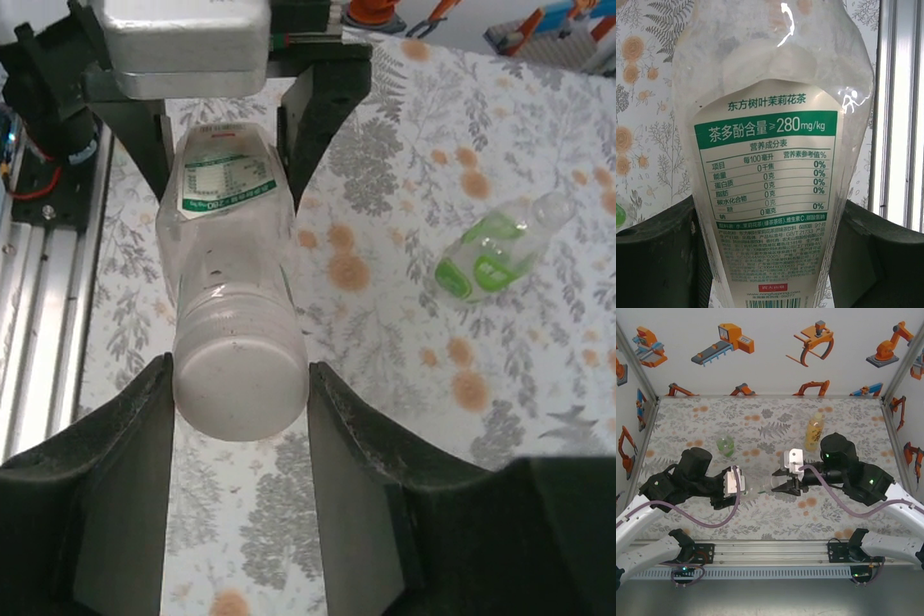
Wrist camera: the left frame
**Question:** How far back from the lens is the floral worktop at x=556, y=386?
A. 0.54 m
B. 0.77 m
**Answer:** A

**Question:** Estimate the squat green-tinted plastic bottle at x=492, y=251's real width, not how big it looks in the image.
A. 0.11 m
B. 0.06 m
C. 0.36 m
D. 0.20 m
**Answer:** B

**Question:** The squat green-tinted plastic bottle at x=492, y=251, length end to end?
A. 0.14 m
B. 0.30 m
**Answer:** A

**Question:** Depth to the whitish round plastic screw cap at x=238, y=384, please.
A. 0.06 m
B. 0.04 m
C. 0.14 m
D. 0.09 m
**Answer:** C

**Question:** Of the squat green-tinted plastic bottle at x=492, y=251 and the green-and-white label at x=227, y=178, which lies nearer to the camera?
A. the squat green-tinted plastic bottle
B. the green-and-white label
**Answer:** B

